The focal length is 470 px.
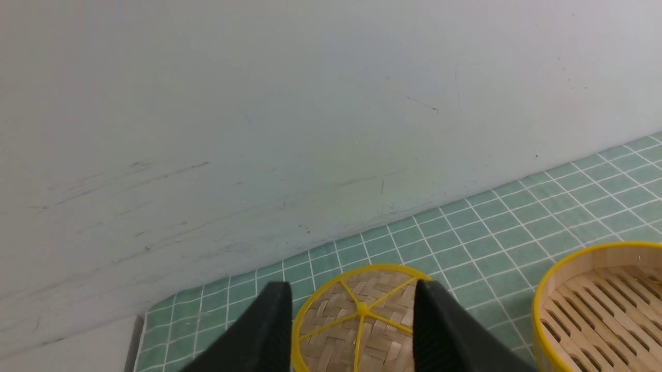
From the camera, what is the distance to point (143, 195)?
0.721m

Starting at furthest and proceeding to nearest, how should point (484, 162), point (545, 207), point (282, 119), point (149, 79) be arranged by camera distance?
point (484, 162) → point (545, 207) → point (282, 119) → point (149, 79)

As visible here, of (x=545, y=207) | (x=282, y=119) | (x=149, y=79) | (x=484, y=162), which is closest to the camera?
(x=149, y=79)

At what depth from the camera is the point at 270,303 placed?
0.102 m

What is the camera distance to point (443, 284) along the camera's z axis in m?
0.677

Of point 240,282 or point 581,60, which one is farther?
point 240,282

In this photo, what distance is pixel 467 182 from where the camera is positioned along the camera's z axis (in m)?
0.813

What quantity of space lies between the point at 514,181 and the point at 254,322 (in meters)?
0.803

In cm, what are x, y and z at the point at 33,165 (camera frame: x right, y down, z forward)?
(-42.4, -3.7, 66.3)

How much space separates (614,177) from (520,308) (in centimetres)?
31.3

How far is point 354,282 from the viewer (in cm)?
69.6

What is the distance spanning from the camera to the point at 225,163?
716 millimetres

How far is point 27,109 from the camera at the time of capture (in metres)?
0.617

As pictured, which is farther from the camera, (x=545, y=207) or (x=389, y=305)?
(x=545, y=207)

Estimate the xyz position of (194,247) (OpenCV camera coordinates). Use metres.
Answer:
(-0.235, 0.095, 0.792)

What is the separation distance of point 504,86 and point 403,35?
18.9cm

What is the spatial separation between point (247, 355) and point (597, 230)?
71.5cm

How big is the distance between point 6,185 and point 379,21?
22.74 inches

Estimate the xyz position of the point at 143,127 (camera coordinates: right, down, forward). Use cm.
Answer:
(-26.8, -9.1, 66.0)

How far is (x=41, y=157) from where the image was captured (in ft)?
2.159

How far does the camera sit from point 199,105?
657mm

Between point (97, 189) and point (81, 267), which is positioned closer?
point (97, 189)

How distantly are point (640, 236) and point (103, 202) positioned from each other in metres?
0.779
